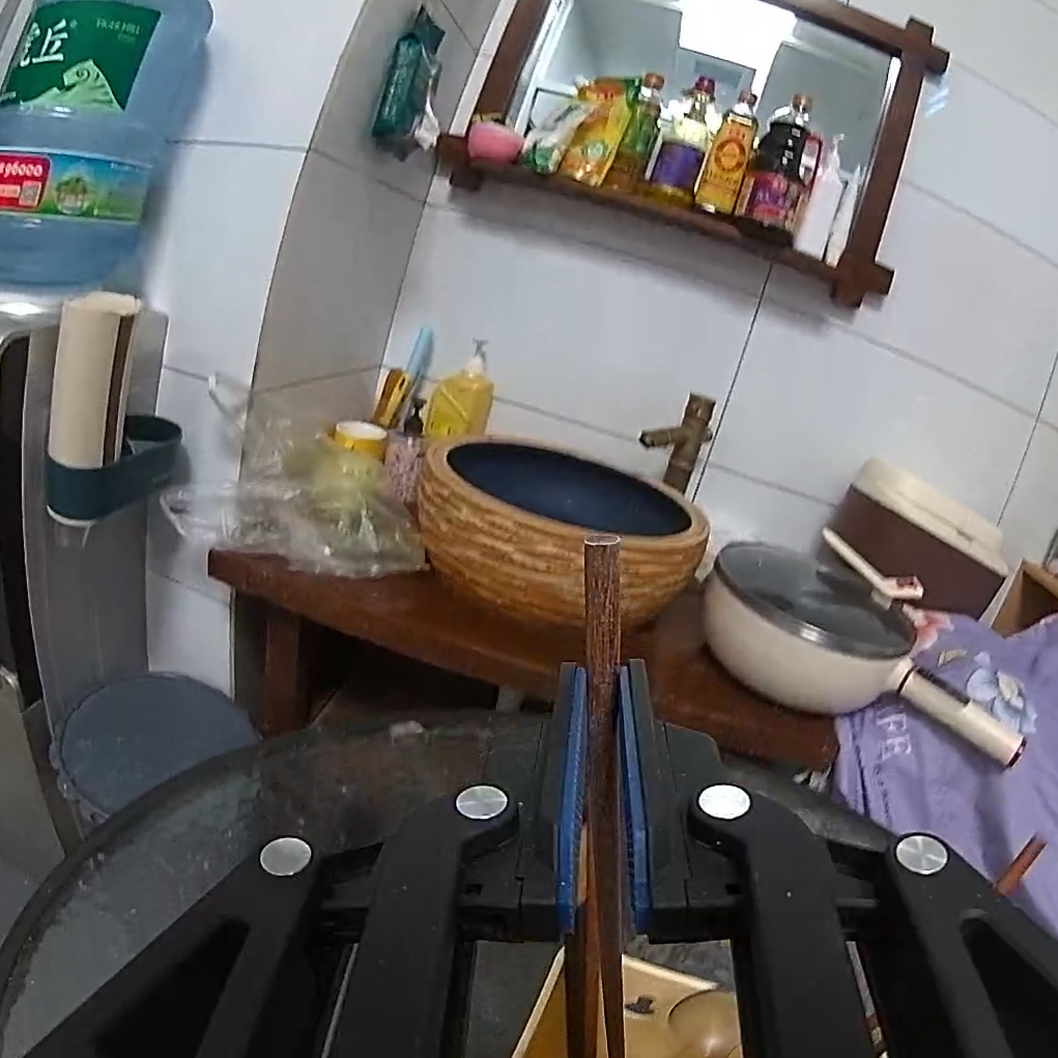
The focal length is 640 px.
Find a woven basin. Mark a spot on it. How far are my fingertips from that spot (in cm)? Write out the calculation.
Where the fingertips would meet: pixel (605, 680), depth ≈ 13.1 cm
Woven basin: pixel (506, 513), depth ≈ 66.8 cm
Forward = object depth − fingertip depth = 66.8 − 13.1 = 53.7 cm
Right of the fingertips ≈ -10.6 cm
Down from the fingertips ≈ -3.6 cm
Straight-line distance = √(forward² + right² + down²) = √(53.7² + (-10.6)² + (-3.6)²) = 54.9 cm
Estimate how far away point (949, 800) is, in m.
0.633
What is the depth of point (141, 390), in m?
0.643
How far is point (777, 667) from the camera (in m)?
0.691
